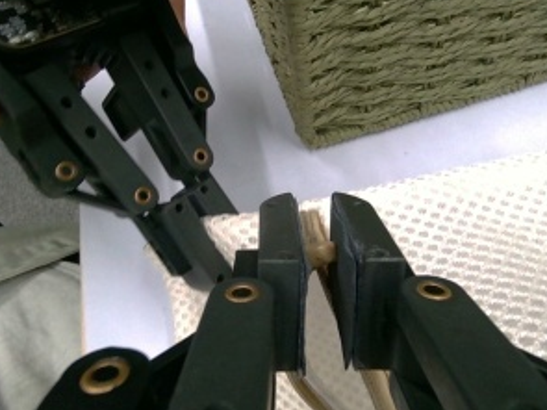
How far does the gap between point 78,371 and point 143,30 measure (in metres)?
0.106

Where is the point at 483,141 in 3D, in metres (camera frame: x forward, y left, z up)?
(0.187, -0.098, 0.030)

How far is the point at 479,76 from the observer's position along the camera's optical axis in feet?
0.596

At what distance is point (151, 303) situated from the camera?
0.571 feet

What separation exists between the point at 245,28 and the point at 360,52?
11.4 cm

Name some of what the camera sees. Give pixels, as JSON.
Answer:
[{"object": "beige cord", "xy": [314, 230]}]

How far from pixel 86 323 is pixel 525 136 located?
0.711 feet

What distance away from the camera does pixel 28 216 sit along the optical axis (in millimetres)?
1060

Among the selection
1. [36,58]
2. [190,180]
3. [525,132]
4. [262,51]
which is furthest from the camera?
[262,51]

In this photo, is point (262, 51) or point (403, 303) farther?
point (262, 51)

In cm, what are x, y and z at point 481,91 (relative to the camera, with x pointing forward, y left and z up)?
(19.0, -9.9, 5.4)

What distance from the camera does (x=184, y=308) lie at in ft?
0.492

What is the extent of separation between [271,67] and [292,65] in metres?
0.071

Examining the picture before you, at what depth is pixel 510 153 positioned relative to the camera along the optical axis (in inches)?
7.17

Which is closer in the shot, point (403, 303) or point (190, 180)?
point (403, 303)

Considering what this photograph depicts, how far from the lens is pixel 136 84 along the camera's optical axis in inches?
4.99

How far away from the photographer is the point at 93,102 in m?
0.236

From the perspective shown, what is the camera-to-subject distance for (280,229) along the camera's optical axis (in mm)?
85
